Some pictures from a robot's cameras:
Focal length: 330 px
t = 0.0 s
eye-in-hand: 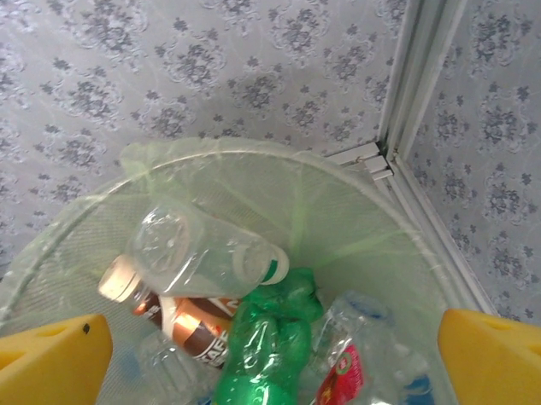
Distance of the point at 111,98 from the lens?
Approximately 0.352 metres.
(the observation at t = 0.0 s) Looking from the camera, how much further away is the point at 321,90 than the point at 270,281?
I'd say 0.120 metres.
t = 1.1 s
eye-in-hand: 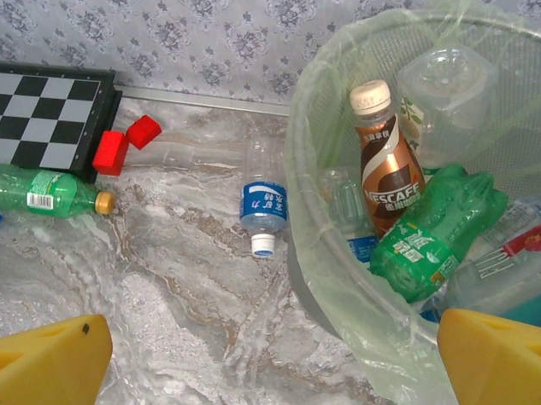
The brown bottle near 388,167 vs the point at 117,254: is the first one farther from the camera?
No.
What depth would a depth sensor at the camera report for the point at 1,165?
I'd estimate 0.429 metres.
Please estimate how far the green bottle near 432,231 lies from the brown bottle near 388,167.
Roughly 0.068 metres.
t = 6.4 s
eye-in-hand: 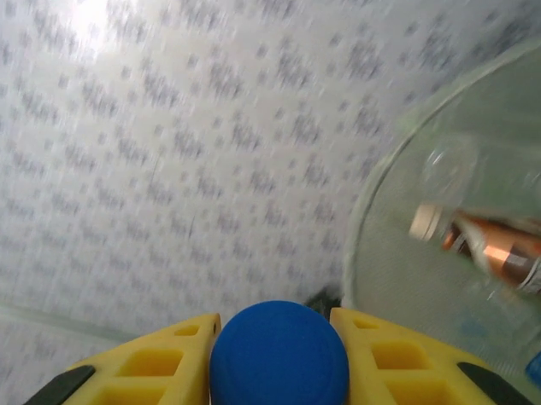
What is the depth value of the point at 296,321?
Roughly 0.073 metres from the viewpoint.
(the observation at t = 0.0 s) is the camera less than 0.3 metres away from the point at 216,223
Yes.
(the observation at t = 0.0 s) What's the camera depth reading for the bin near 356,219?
0.218 metres.
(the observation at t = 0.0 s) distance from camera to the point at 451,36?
It's 0.360 metres away.
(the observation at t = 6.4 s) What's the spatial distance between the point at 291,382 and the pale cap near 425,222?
It's about 0.262 metres.
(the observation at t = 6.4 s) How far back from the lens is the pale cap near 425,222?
0.290 metres or so.
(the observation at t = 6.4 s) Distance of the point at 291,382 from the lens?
Somewhere near 0.064 metres.
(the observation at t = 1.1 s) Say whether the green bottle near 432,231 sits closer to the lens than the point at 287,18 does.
Yes.
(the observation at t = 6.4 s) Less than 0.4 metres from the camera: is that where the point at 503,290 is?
Yes.
